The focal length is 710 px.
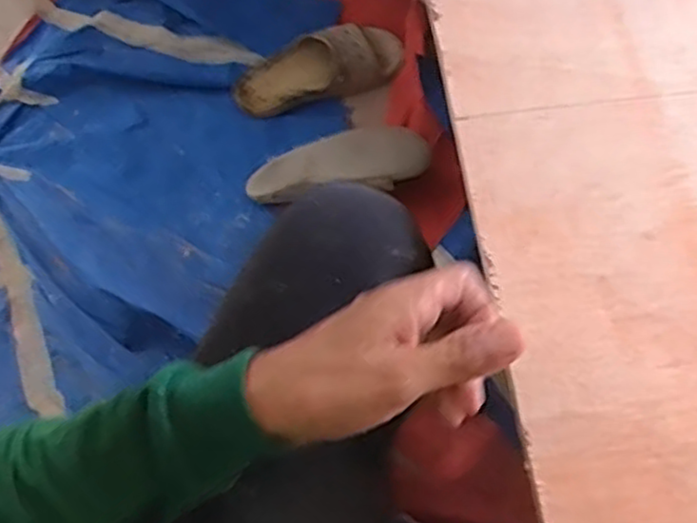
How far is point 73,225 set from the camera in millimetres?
1020

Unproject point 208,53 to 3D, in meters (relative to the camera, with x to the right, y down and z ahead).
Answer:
(-0.231, -0.343, 1.177)

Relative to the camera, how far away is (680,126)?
0.513m

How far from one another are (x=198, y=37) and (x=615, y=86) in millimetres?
839

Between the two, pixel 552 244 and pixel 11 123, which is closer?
pixel 552 244

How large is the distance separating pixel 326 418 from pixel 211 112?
2.779 feet

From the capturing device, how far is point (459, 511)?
0.881 meters

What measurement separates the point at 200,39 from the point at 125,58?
12.5cm

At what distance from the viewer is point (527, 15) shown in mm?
561

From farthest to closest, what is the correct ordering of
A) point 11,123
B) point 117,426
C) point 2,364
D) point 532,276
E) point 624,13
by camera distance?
point 11,123 → point 2,364 → point 624,13 → point 532,276 → point 117,426

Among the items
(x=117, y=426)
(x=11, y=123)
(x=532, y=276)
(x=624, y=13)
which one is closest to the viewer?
(x=117, y=426)

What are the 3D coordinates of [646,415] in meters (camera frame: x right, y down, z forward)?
(0.178, 0.092, 0.427)

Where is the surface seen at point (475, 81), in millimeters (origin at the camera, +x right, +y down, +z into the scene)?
(96, -136, 537)

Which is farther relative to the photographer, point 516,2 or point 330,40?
point 330,40

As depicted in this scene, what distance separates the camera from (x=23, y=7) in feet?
4.061

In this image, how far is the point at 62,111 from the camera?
1.140 metres

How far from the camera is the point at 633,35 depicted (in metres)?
0.547

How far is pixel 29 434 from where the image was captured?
15.45 inches

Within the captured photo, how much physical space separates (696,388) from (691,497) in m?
0.065

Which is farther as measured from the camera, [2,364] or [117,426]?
[2,364]

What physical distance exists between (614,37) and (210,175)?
668 millimetres

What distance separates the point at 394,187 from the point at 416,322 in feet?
1.962

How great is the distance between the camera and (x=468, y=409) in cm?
40.5
